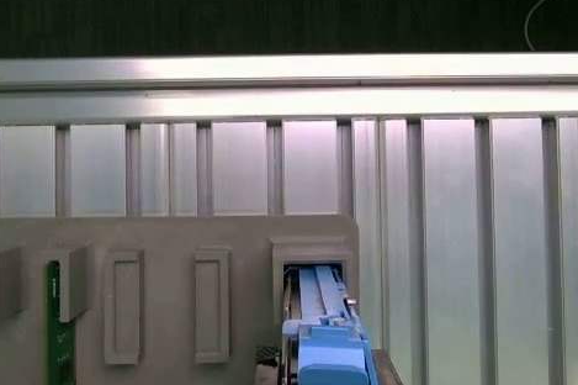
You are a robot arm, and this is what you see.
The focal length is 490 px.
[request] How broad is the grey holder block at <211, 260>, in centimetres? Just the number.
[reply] 1.8
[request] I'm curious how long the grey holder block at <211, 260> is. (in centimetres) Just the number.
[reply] 6.0
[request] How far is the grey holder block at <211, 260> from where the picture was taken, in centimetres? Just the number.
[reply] 25.6
